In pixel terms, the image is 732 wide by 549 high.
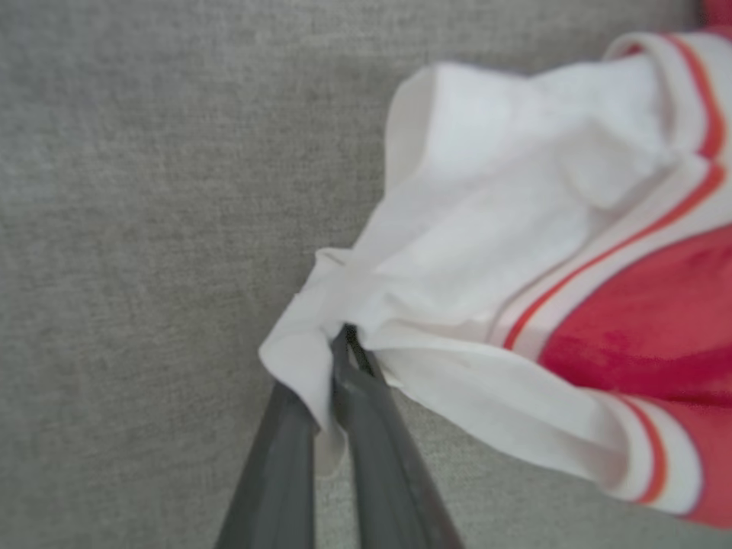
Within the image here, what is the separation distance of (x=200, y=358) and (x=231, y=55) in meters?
0.062

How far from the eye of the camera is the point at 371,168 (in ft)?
0.263

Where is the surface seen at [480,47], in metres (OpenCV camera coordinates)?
(0.025, -0.050, 0.082)

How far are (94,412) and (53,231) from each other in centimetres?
3.9

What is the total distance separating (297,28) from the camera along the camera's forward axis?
0.071 metres

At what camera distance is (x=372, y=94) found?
77 mm

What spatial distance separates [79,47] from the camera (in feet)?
0.200

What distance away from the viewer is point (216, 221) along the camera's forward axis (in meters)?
0.073

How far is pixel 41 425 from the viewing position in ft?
0.232

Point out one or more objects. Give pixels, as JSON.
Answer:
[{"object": "white sleeve", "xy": [476, 229]}]

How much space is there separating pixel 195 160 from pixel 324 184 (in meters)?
0.026

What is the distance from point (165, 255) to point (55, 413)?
0.135 ft

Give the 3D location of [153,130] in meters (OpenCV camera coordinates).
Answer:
(-0.041, -0.028, 0.067)

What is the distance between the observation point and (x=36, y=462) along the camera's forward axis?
72mm

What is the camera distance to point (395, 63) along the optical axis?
7.8 cm
